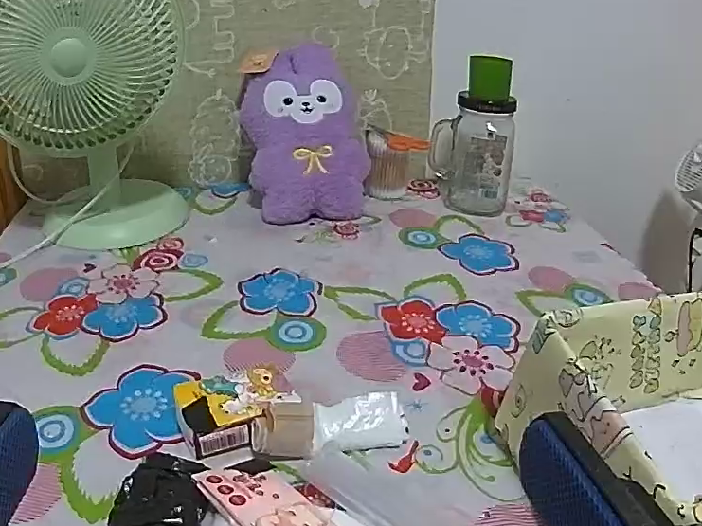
Question: Tell me if the purple plush toy would slide into a 200 mm opening without touching the sides.
Answer: yes

Question: Which is closest to the camera between the yellow fabric box and the green lid? Use a full sentence.
Answer: Measured from the camera, the closer of the yellow fabric box and the green lid is the yellow fabric box.

Question: I'm trying to figure out if the purple plush toy or the green desk fan is closer to the camera. Which? Use a full sentence.
Answer: In the depth comparison of the purple plush toy and the green desk fan, the closer one is the green desk fan.

